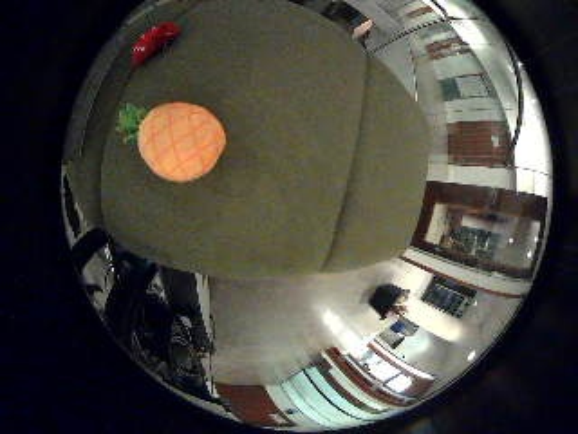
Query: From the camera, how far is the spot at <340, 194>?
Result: approximately 296 mm
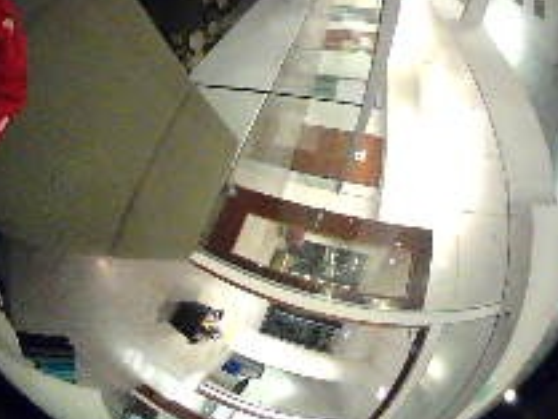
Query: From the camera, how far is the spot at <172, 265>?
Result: approximately 1726 mm
